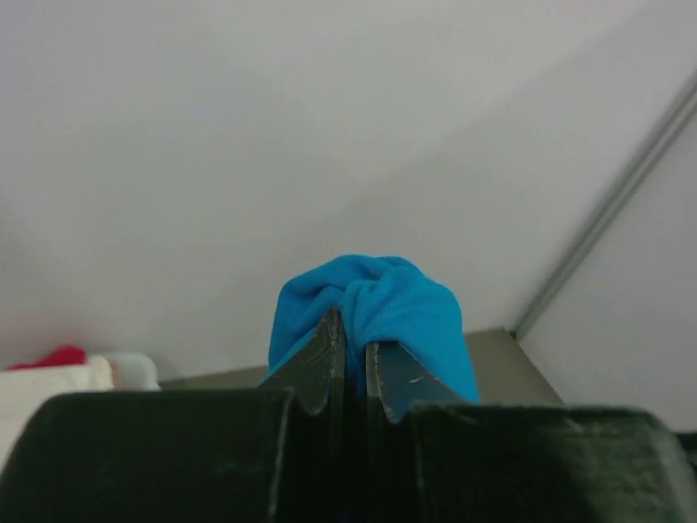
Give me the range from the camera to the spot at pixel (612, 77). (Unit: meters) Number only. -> 0.638
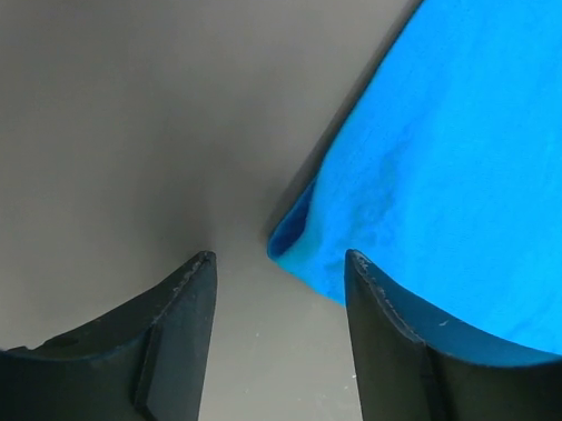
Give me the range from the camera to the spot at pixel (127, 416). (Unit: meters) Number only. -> 0.067
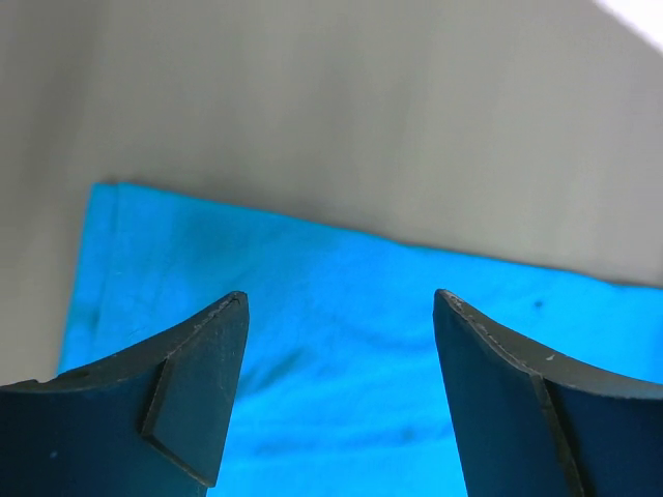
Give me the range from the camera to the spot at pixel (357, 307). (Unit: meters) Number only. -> 0.199
